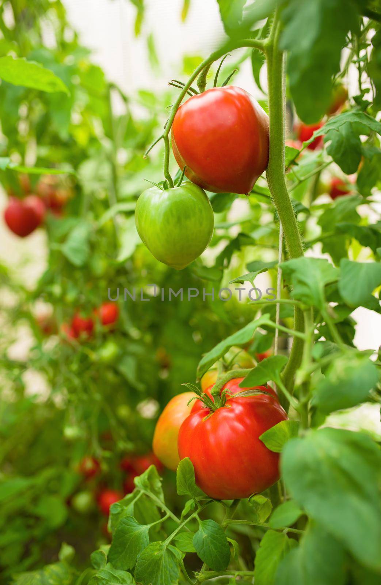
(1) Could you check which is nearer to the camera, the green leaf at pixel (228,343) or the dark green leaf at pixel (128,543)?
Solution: the green leaf
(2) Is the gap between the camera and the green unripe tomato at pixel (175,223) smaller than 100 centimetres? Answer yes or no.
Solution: yes
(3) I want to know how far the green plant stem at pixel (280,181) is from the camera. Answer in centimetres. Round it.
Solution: about 49 centimetres
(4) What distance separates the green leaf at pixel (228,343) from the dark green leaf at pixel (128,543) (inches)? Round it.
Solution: about 8 inches
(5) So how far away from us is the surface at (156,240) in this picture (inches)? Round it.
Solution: about 19 inches
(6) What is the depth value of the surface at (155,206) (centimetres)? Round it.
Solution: about 49 centimetres
